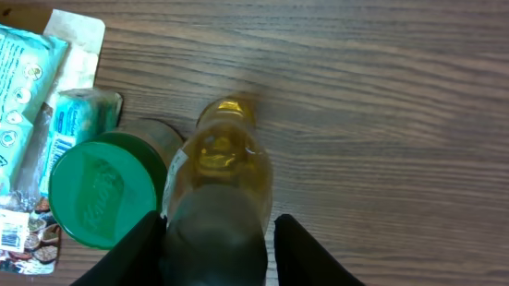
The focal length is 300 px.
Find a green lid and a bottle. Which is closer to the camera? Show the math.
Green lid: pixel (107, 179), depth ≈ 16.8 cm
Bottle: pixel (216, 202), depth ≈ 8.3 cm
Comparison: 8.3 < 16.8
Answer: bottle
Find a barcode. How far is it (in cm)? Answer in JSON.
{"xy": [11, 240], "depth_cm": 24.8}
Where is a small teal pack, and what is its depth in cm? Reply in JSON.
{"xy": [87, 111], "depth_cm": 20.0}
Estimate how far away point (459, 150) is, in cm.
22.7
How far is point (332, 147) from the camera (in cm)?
23.6
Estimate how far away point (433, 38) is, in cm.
21.7
